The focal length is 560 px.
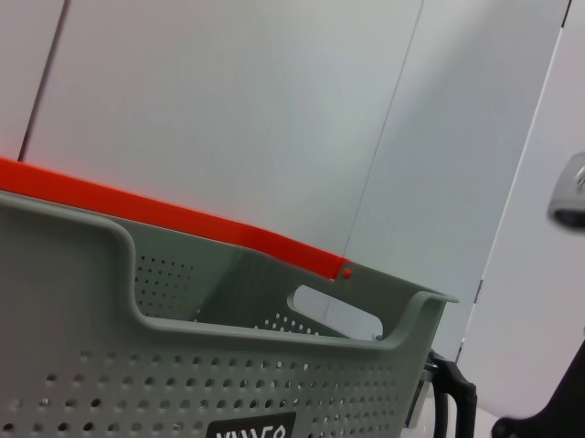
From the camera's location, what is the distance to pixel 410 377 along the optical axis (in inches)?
15.03

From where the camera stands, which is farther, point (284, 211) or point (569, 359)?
point (569, 359)

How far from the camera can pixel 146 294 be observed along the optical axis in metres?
0.508

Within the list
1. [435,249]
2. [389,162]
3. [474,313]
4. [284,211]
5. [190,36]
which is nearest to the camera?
[190,36]

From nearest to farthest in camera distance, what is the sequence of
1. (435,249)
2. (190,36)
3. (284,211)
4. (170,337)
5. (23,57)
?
(170,337) < (23,57) < (190,36) < (284,211) < (435,249)

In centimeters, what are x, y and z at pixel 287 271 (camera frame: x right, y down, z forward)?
(0.1, 4.7, 53.9)

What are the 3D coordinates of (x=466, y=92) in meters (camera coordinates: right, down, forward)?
(0.254, -0.184, 0.792)

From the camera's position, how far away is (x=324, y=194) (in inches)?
25.65

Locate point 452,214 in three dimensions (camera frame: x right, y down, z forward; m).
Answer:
(0.253, -0.012, 0.850)

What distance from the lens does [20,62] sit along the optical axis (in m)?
0.405

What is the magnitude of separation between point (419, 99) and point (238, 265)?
344 millimetres

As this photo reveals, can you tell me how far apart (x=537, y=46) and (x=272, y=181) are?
56.3 cm

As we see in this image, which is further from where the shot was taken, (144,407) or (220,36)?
(220,36)

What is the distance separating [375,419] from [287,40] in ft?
1.222

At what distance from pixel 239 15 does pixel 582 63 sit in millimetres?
657

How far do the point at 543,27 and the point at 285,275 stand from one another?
648mm

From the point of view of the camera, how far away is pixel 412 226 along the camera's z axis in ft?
2.581

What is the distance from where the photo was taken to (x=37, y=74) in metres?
0.415

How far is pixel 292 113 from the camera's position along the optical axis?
58.8 cm

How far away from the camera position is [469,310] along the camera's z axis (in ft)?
3.141

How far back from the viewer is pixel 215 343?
0.254 meters

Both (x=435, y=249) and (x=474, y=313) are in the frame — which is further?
(x=474, y=313)

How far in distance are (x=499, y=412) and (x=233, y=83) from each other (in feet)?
2.309
